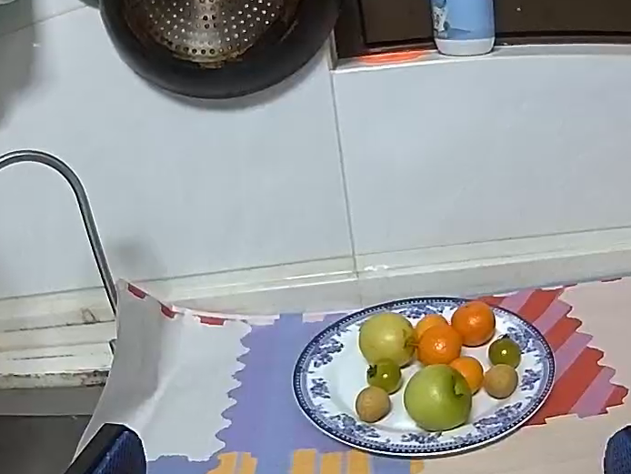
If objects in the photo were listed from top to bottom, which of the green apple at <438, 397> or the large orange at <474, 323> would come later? the green apple
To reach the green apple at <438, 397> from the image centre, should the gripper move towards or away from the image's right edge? towards
